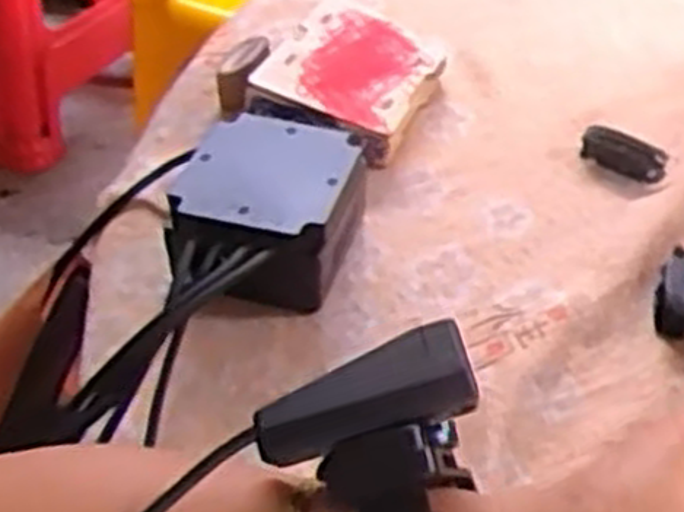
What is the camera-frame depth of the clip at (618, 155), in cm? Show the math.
Edge pixels: (581, 138), (666, 174)
Actual size across the line of sight ≈ 5.2 cm
Size in the image = sqrt((666 - 581)^2 + (174 - 138)^2) = 92 px
Focal length ≈ 1080 px
Distance = focal length * actual size / size in the image = 1080 * 5.2 / 92 = 61.0 cm
